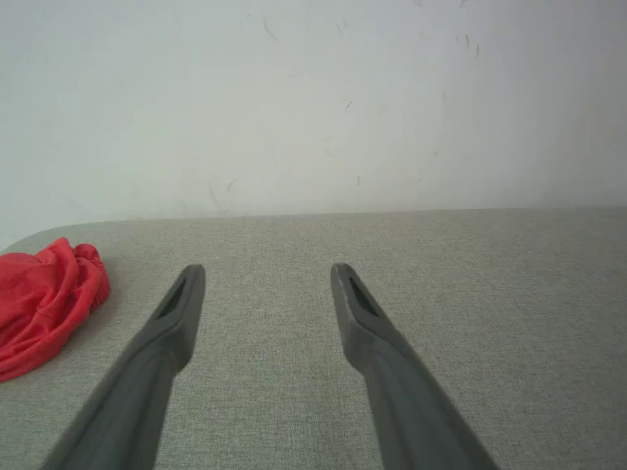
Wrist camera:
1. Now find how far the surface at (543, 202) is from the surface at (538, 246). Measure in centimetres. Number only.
30.3
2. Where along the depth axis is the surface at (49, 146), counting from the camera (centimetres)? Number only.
50.4
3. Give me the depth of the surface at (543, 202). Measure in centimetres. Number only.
63.9
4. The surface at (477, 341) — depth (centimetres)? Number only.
27.4
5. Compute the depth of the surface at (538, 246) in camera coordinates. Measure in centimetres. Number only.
39.8
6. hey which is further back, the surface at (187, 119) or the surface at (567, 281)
surface at (187, 119)
